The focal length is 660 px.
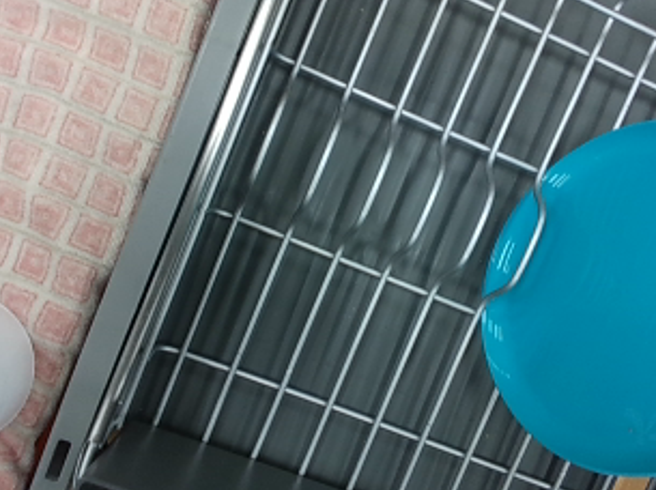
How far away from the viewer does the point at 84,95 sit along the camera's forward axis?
31.5 centimetres

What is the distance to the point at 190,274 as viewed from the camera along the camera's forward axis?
15.11 inches

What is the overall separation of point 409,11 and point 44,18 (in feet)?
0.650

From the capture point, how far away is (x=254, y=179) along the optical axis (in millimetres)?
386

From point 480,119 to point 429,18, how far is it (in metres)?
0.067

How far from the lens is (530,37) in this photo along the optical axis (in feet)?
1.293

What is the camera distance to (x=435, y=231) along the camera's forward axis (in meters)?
0.402

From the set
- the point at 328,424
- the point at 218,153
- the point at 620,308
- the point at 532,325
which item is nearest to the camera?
the point at 218,153

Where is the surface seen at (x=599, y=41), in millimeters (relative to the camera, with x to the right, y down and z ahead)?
(154, -115, 373)

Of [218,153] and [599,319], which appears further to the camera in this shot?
[599,319]

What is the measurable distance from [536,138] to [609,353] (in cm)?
14.0

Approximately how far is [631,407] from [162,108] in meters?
0.264

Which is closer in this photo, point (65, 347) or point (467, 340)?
point (65, 347)

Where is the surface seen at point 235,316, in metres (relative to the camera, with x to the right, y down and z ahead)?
(-0.055, 0.043, 0.393)

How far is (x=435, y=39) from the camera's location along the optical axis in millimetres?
390

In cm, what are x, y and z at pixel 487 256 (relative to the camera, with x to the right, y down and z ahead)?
(9.9, 0.7, 40.6)

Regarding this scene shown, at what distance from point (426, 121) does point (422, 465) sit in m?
0.211

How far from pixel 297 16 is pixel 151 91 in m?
0.109

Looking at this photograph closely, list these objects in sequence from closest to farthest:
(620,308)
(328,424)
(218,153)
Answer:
(218,153)
(620,308)
(328,424)

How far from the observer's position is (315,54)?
15.05 inches

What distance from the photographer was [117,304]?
11.87 inches

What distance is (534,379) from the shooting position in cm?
35.7

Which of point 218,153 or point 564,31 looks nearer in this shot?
point 218,153
